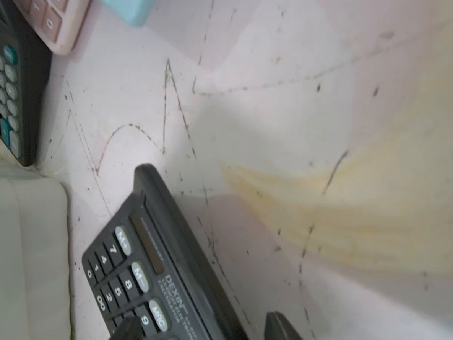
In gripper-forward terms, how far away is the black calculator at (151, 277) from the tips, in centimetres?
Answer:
2.5
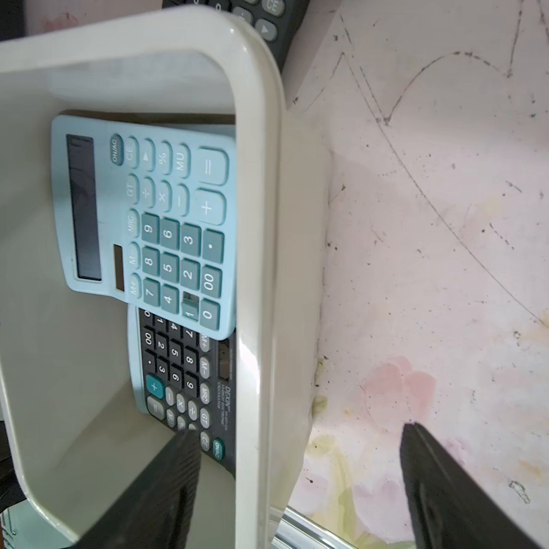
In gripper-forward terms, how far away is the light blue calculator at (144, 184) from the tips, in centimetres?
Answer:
13.6
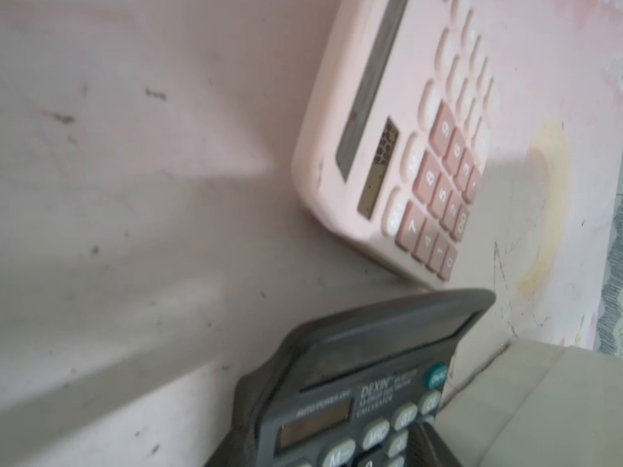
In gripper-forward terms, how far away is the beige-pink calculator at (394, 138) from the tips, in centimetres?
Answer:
6.1
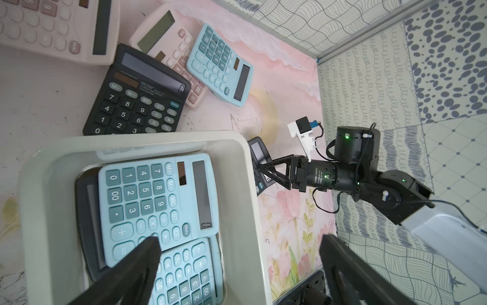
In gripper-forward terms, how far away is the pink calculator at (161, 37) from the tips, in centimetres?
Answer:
29.4
